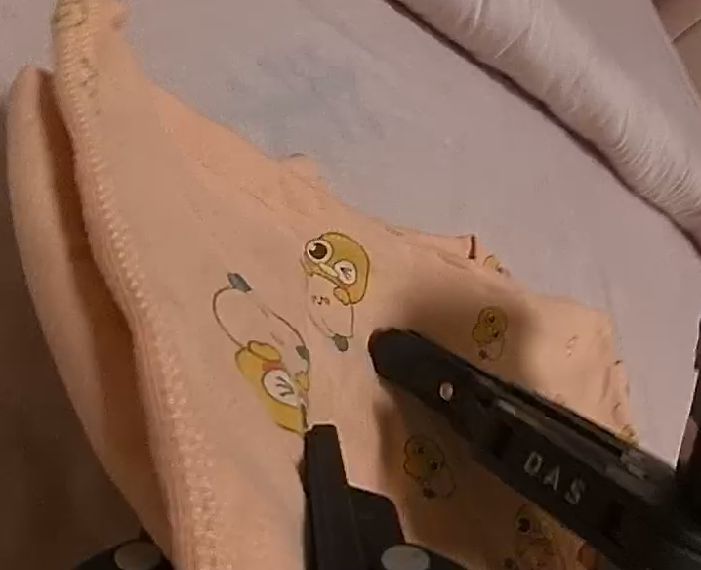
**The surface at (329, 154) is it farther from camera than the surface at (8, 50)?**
yes

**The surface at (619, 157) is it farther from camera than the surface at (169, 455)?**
yes

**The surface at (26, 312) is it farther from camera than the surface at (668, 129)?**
no

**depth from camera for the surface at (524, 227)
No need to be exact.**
36 cm

